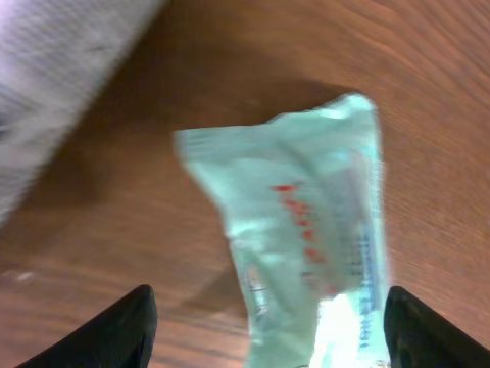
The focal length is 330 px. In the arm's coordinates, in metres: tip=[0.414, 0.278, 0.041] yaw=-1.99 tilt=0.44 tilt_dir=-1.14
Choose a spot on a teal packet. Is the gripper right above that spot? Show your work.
Teal packet: at (296, 219)
Where the gripper would land: (235, 255)
Error right in the picture: about 0.024 m
Error up in the picture: about 0.015 m
Picture right, in the arm's axes = (cos(yaw), sin(yaw)) = (cos(-1.99), sin(-1.99)) = (-0.407, -0.913)
Picture up, in the arm's axes = (-sin(yaw), cos(yaw)) = (0.913, -0.407)
Move = error right * picture right + error up * picture up = 0.024 * (-0.407, -0.913) + 0.015 * (0.913, -0.407) = (0.004, -0.028) m
New position = tip + move = (0.414, 0.278) + (0.004, -0.028) = (0.418, 0.250) m
Length of the move = sqrt(0.004^2 + (-0.028)^2) = 0.028 m
Lined up (within 0.02 m)? 0.028 >= 0.02, so no
